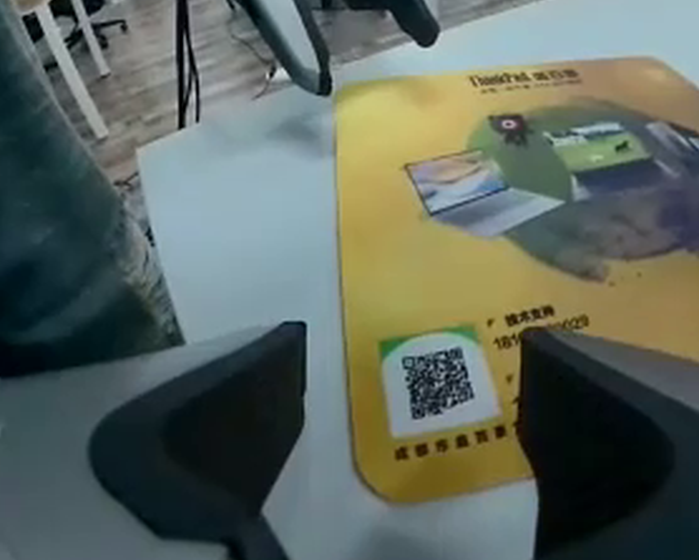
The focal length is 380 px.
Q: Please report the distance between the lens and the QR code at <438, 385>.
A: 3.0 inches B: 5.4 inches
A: B
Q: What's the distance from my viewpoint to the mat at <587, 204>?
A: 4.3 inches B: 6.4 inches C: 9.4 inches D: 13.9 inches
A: B
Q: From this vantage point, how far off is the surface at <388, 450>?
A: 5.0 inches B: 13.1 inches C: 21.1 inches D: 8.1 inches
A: A
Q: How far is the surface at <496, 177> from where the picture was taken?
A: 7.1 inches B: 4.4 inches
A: A
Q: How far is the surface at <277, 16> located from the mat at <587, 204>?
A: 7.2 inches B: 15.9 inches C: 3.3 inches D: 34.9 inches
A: A
